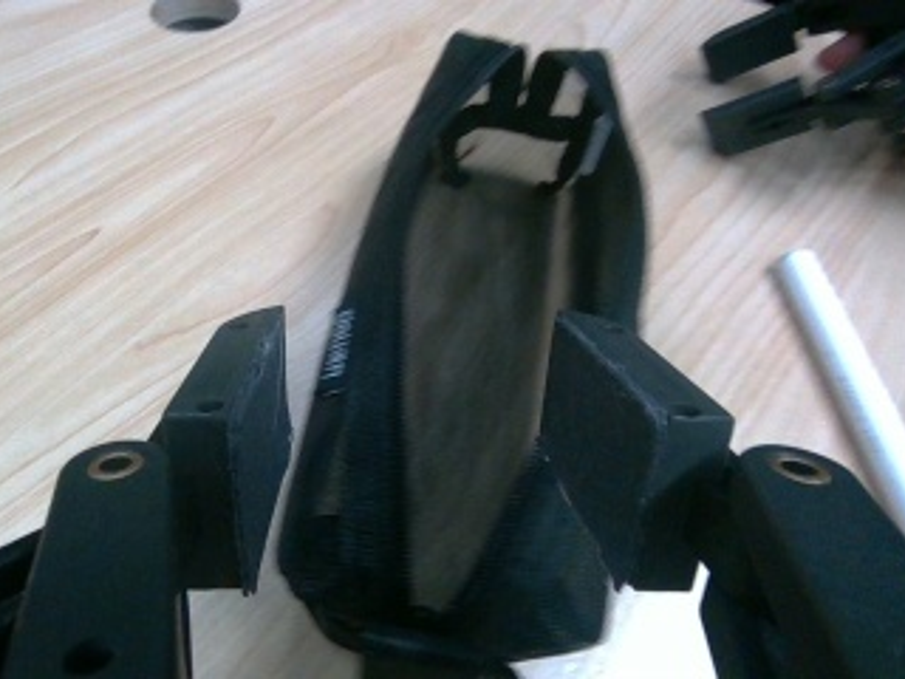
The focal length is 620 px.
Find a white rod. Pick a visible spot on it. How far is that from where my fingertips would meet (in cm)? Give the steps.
Where the fingertips would meet: pixel (414, 380), depth: about 11.4 cm
White rod: pixel (897, 471), depth: about 19.0 cm
Forward = object depth - fingertip depth = 19.0 - 11.4 = 7.6 cm
Right of the fingertips: about 15.8 cm
Down from the fingertips: about 3.3 cm
Straight-line distance = sqrt(forward^2 + right^2 + down^2) = sqrt(7.6^2 + 15.8^2 + 3.3^2) = 17.8 cm
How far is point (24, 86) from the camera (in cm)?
29.5
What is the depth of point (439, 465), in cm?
19.1
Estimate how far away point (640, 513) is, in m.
0.076
